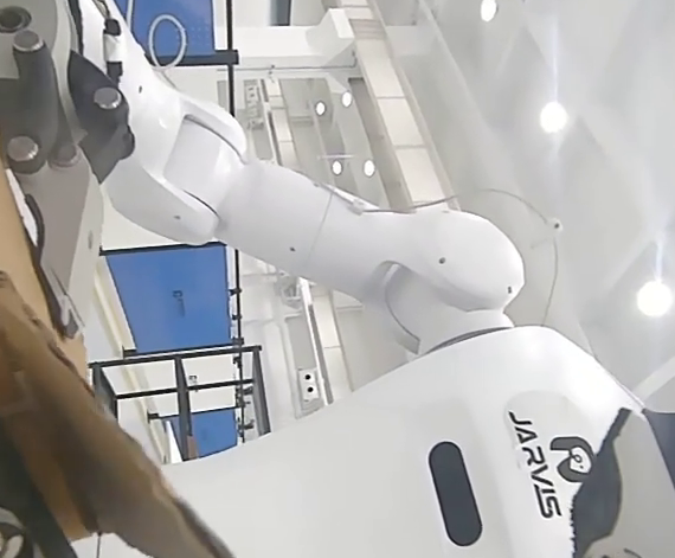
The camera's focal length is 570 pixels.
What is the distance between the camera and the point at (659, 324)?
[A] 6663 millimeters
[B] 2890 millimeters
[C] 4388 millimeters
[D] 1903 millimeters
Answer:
C
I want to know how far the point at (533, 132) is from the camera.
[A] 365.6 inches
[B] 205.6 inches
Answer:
B
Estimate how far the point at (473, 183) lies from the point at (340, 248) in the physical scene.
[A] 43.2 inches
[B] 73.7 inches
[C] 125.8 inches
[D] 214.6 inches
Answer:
D
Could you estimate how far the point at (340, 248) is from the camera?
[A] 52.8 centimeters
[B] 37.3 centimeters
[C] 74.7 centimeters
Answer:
A
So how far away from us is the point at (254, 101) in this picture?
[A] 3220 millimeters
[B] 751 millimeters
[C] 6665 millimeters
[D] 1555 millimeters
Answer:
C
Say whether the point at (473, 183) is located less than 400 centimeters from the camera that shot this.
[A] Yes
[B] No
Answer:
B
